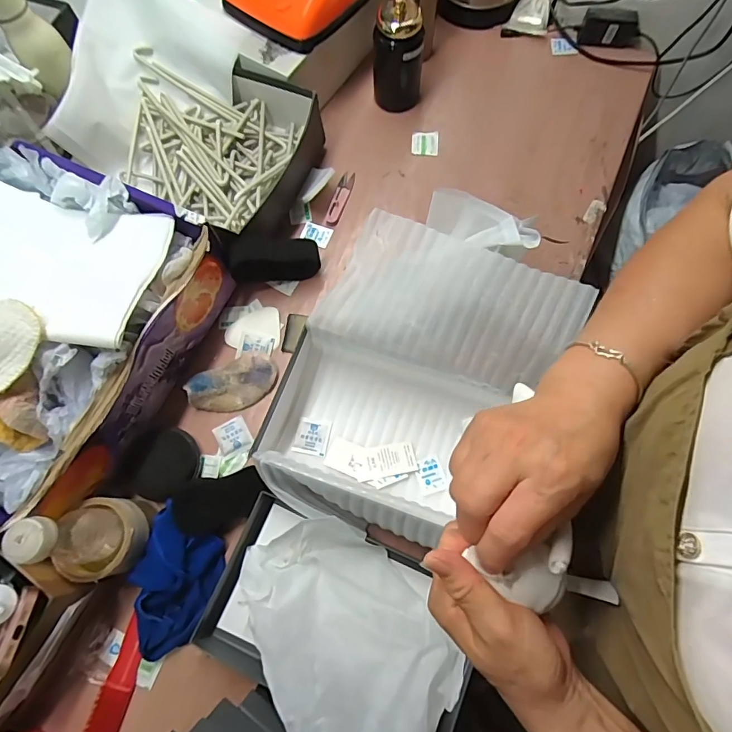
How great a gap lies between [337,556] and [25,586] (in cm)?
33.0

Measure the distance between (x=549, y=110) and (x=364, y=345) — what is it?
0.563 metres

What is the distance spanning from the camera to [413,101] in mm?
757

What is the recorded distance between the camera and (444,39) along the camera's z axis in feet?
2.632

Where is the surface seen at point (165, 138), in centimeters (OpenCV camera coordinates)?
(-31.3, -35.5, 68.9)

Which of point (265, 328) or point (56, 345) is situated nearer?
point (56, 345)

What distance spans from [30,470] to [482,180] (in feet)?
2.393

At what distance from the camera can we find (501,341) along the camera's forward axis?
1.605ft

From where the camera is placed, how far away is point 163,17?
65.5 centimetres

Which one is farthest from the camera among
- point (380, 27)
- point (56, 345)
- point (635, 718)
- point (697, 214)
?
point (380, 27)

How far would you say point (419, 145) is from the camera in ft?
2.384

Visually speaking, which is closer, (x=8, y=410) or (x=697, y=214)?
(x=697, y=214)

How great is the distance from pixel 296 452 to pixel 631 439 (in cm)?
40.9

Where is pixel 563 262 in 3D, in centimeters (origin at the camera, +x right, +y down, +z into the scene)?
(29.9, -15.6, 66.6)

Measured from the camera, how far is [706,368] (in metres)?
0.227

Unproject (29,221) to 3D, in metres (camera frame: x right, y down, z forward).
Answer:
(-0.400, -0.172, 0.524)

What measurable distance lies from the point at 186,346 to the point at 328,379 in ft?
0.653

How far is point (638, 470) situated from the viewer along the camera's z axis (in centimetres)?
25.8

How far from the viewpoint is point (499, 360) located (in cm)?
49.3

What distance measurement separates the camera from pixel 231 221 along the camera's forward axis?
2.156 feet

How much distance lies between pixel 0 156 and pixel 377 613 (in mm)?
719

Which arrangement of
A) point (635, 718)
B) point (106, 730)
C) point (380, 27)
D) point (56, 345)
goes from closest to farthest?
point (635, 718)
point (56, 345)
point (106, 730)
point (380, 27)

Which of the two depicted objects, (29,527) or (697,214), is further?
(29,527)
